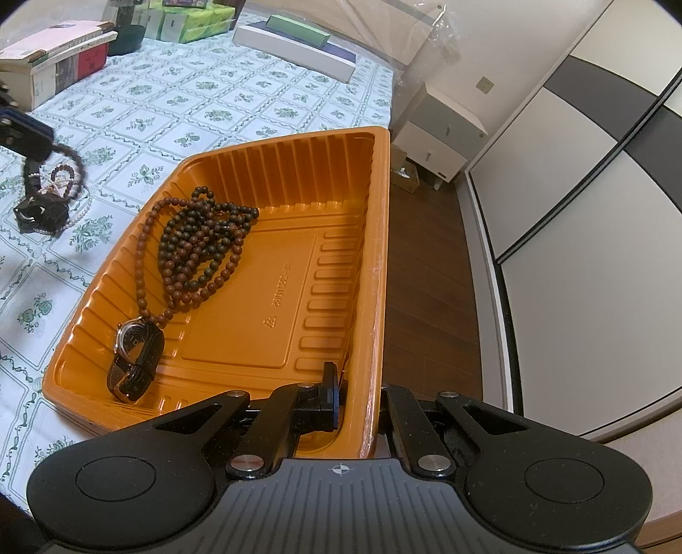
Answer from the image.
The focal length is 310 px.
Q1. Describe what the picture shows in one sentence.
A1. A gripper is positioned over an orange plastic tray holding strings of brown beads and a black-strapped watch, on a table with a floral cloth, beside a room with a wooden floor and white and grey panels.

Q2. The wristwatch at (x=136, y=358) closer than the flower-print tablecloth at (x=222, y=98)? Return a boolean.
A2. True

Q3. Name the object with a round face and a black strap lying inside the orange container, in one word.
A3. Watch

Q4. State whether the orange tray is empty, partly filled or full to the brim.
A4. Partly filled

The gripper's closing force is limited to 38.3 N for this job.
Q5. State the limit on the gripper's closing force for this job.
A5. 38.3 N

